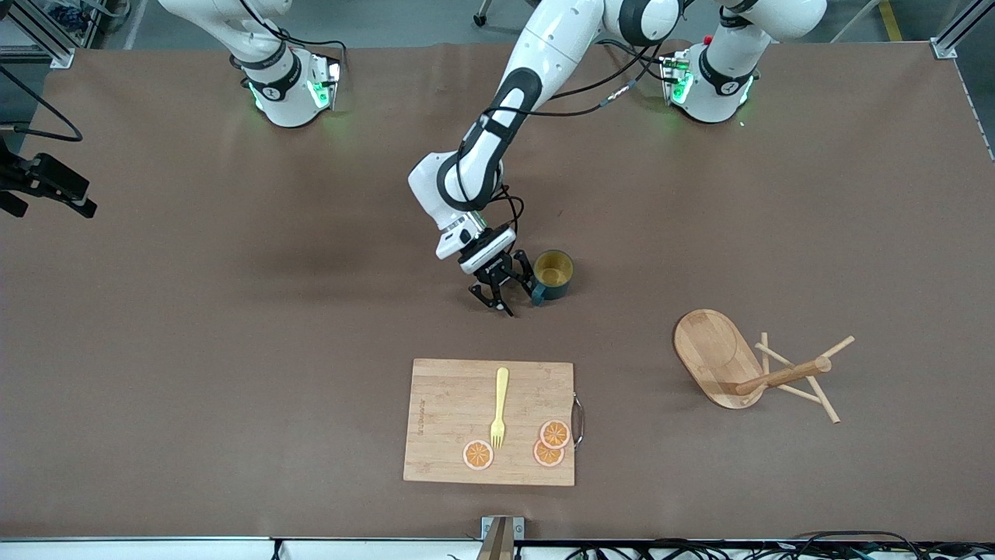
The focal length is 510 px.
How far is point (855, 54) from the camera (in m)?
1.35
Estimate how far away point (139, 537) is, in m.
0.96
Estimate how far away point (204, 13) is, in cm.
97.6
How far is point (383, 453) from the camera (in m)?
1.01
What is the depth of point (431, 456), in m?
1.00
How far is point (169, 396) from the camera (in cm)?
105.6
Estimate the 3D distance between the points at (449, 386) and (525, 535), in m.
0.31
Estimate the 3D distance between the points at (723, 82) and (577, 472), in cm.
91.3
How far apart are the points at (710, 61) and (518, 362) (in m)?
0.80
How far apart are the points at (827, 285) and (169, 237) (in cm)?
149.0
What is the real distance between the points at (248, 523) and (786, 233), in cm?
128.3
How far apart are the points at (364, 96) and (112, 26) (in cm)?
205.5
